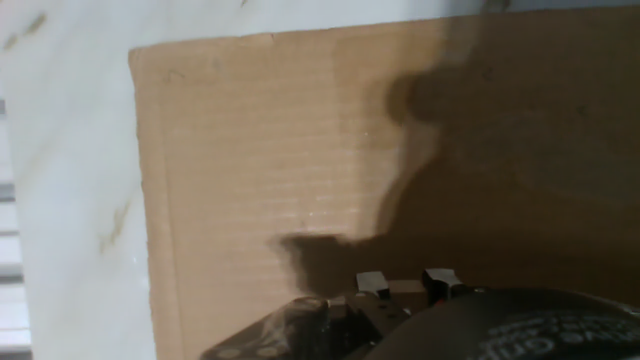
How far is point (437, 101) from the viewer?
0.228 metres

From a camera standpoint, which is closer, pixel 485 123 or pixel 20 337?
pixel 485 123

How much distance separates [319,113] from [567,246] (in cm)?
14.1

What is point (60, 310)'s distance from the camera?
0.250 metres

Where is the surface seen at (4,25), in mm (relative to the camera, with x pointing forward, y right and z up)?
(245, -175, 86)

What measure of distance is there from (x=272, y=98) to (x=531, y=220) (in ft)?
0.474

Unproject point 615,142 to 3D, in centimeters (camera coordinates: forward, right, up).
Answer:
(22.2, 14.1, 2.0)

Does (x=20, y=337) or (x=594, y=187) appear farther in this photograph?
(x=20, y=337)

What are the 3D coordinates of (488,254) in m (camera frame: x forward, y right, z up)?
(0.229, 0.082, -0.036)

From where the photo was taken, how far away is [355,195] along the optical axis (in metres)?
0.233

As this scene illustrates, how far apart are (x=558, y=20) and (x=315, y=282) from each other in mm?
178

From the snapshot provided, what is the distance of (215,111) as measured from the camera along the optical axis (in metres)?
0.237

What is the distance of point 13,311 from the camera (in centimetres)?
25.2

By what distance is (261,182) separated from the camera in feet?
0.775

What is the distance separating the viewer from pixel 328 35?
0.759 ft

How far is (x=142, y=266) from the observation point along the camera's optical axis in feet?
0.805

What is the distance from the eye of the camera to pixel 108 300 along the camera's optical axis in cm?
24.7

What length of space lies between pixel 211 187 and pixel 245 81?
0.191ft

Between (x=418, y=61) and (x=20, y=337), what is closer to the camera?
(x=418, y=61)

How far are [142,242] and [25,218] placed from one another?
0.067 meters

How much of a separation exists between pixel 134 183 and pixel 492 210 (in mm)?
187
